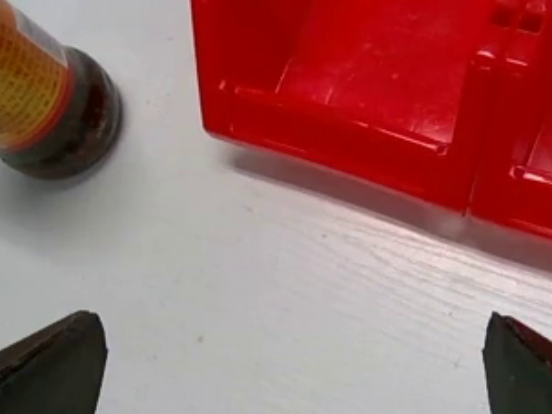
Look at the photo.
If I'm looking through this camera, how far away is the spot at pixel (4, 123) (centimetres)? About 30.7 centimetres
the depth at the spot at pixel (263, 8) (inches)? About 12.5 inches
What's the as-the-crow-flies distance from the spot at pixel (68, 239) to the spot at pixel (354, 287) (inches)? About 5.8 inches
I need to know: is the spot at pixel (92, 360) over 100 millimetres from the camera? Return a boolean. True
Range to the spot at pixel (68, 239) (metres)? About 0.359 metres
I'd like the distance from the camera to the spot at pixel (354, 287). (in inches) About 12.0 inches
